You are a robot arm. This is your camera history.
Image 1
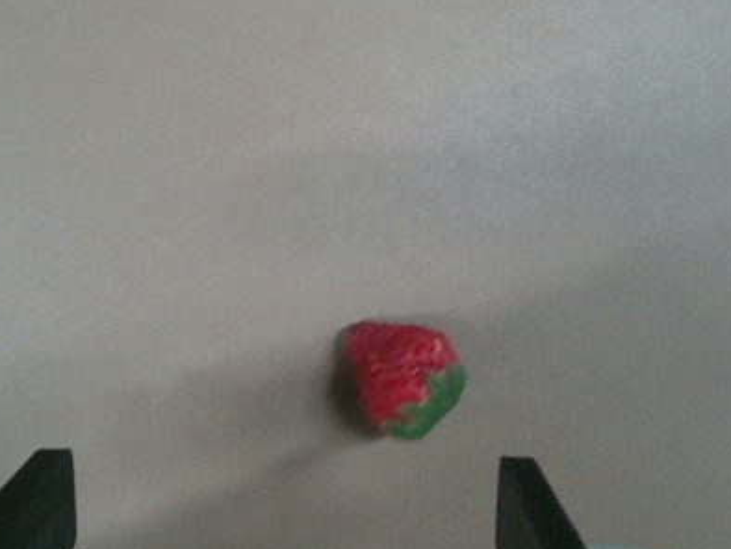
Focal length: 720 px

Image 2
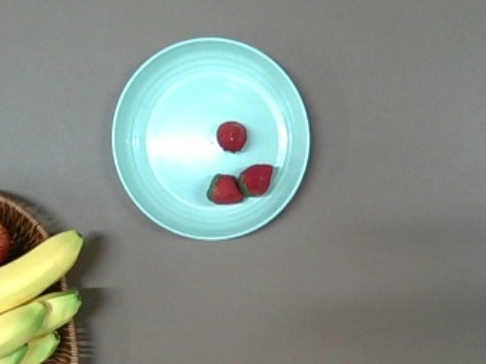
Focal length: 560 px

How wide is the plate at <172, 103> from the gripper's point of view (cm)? 19.8
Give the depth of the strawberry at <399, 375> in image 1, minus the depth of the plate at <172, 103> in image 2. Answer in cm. -36.5
